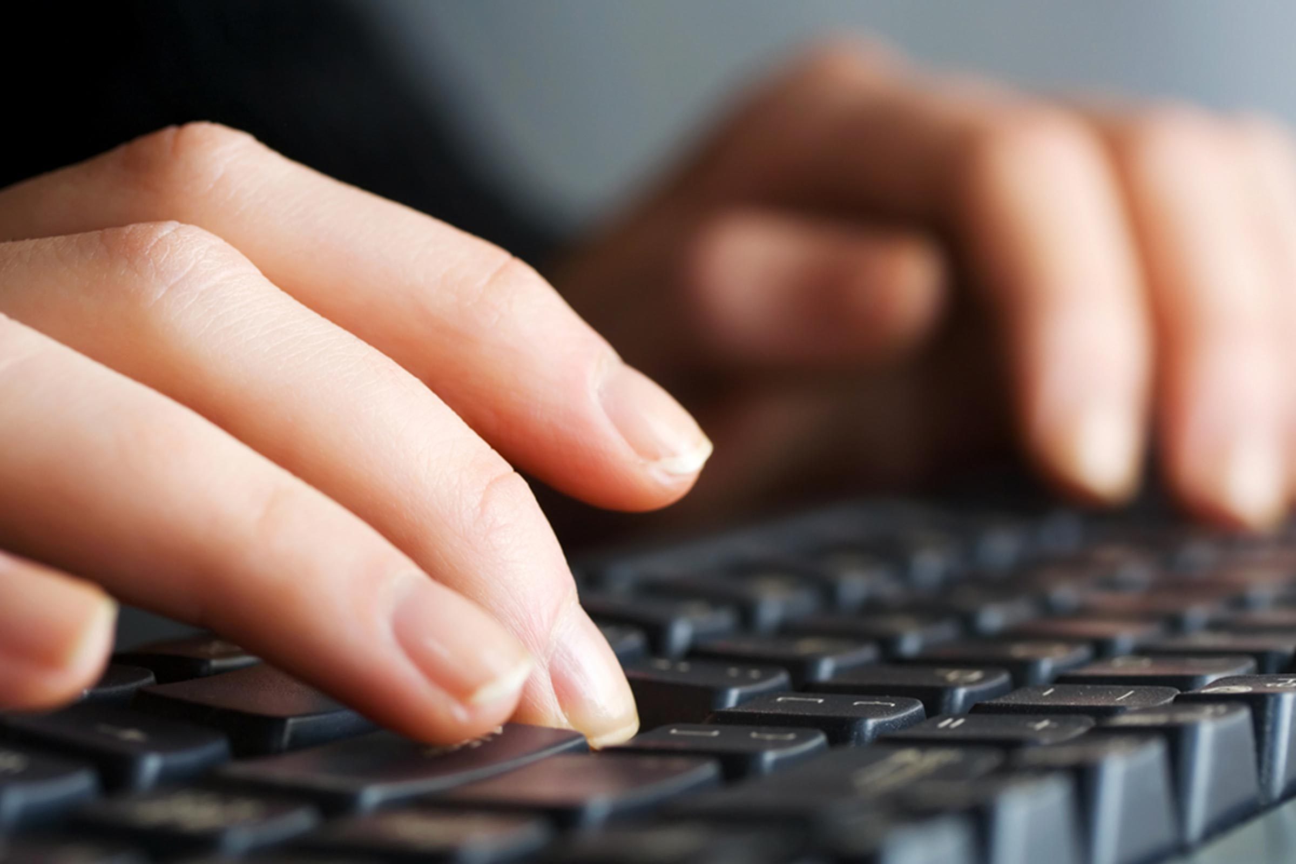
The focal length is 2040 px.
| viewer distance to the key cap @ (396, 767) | 18 centimetres |
